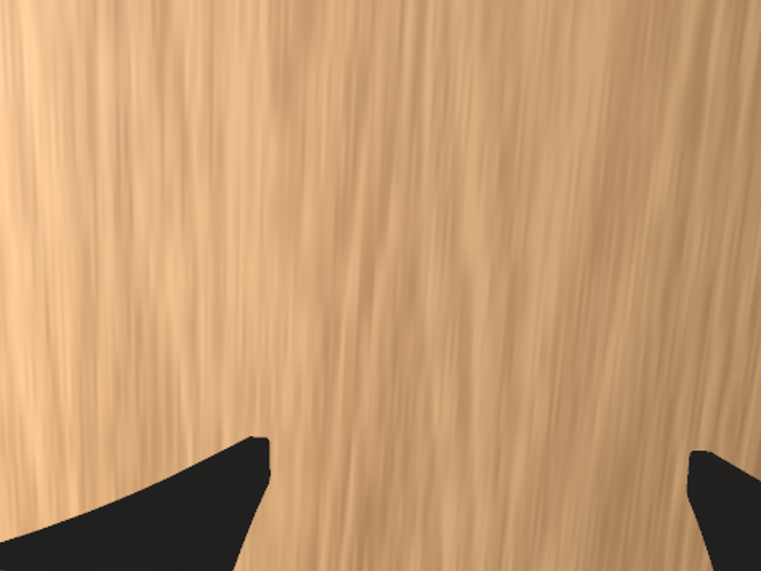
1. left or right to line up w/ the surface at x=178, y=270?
Left.
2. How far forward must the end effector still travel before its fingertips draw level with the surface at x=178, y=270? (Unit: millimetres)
166 millimetres.
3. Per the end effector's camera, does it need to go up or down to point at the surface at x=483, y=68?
Up.
